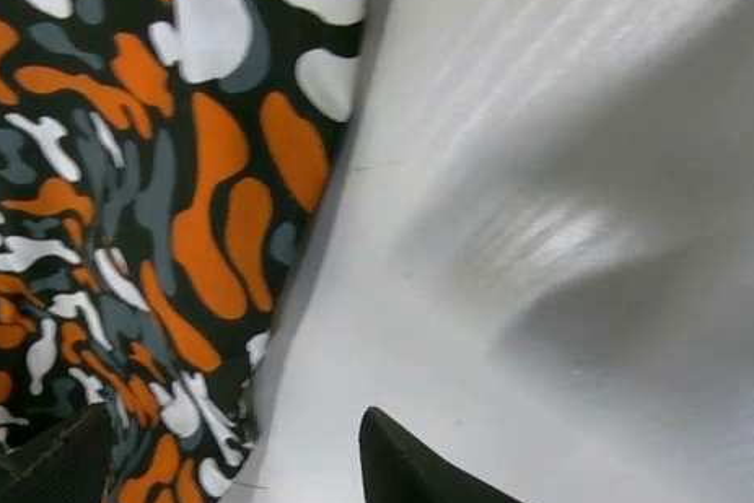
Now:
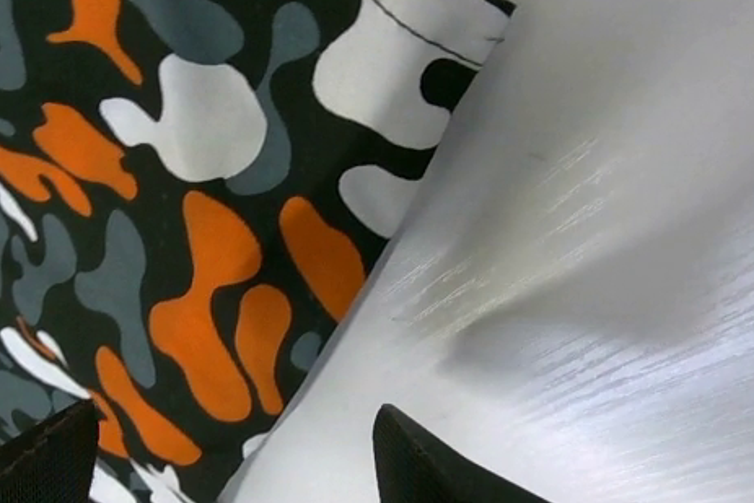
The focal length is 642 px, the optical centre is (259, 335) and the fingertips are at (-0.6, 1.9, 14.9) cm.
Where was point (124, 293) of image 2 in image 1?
[160, 206]
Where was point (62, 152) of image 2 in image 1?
[132, 80]
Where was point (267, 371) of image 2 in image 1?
[254, 266]
